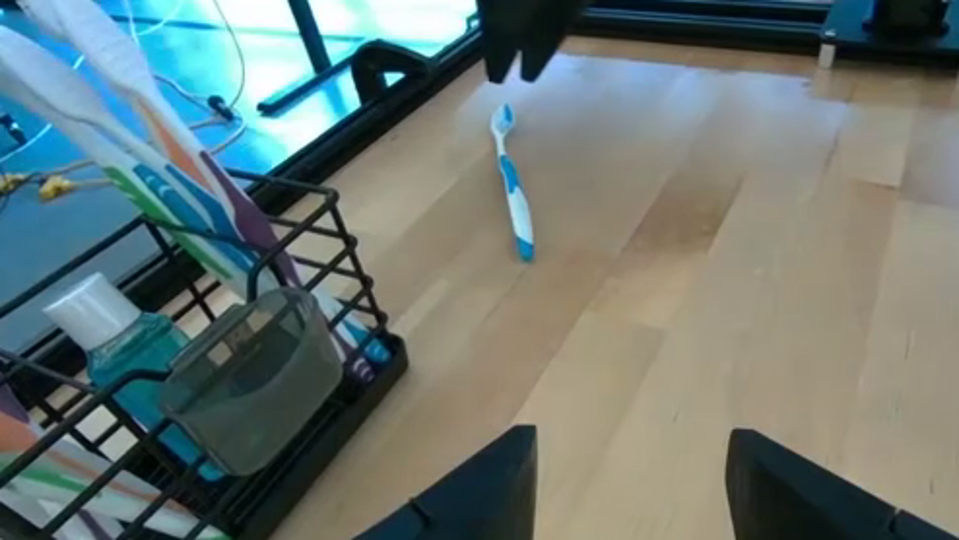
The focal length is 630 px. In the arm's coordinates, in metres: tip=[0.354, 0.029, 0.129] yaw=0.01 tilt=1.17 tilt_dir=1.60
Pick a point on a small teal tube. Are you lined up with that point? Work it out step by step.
Small teal tube: at (121, 344)
Where the gripper would land if lowered straight down: below the picture
Error right in the picture ~ -0.179 m
Error up in the picture ~ 0.101 m
Picture right, in the arm's axes = (cos(yaw), sin(yaw)) = (cos(0.01), sin(0.01)) = (1.000, 0.010)
Picture up, in the arm's axes = (-sin(yaw), cos(yaw)) = (-0.010, 1.000)
Move = error right * picture right + error up * picture up = -0.179 * (1.000, 0.010) + 0.101 * (-0.010, 1.000) = (-0.180, 0.099) m
Target = tip + move = (0.354, 0.029) + (-0.180, 0.099) = (0.174, 0.128) m
Distance to move = sqrt((-0.180)**2 + 0.099**2) = 0.205 m
Lined up (within 0.02 m)? 0.205 >= 0.02, so no
